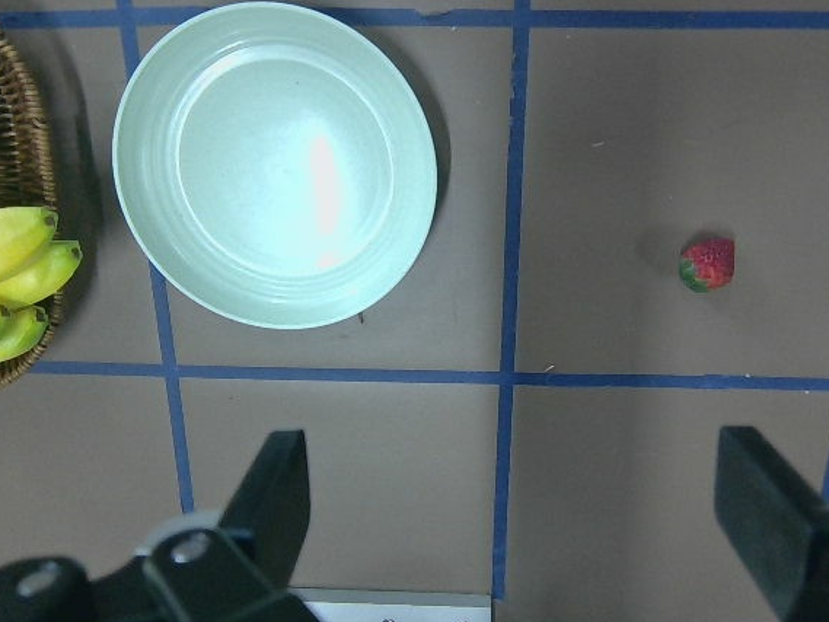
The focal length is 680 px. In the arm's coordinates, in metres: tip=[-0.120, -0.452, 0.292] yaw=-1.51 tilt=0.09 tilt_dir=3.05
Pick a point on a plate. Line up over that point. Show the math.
Plate: at (277, 168)
Where the gripper would land: (495, 205)
Gap right in the picture: about -0.136 m
Gap up in the picture: about 0.027 m
Picture right, in the arm's axes = (cos(yaw), sin(yaw)) = (cos(-1.51), sin(-1.51)) = (0.061, -0.998)
Picture up, in the arm's axes = (-sin(yaw), cos(yaw)) = (0.998, 0.061)
Move = gap right * picture right + gap up * picture up = -0.136 * (0.061, -0.998) + 0.027 * (0.998, 0.061) = (0.019, 0.137) m
New position = tip + move = (-0.120, -0.452) + (0.019, 0.137) = (-0.101, -0.315) m
Length of the move = sqrt(0.019^2 + 0.137^2) = 0.138 m
Already lined up (within 0.02 m)? 0.138 >= 0.02, so no
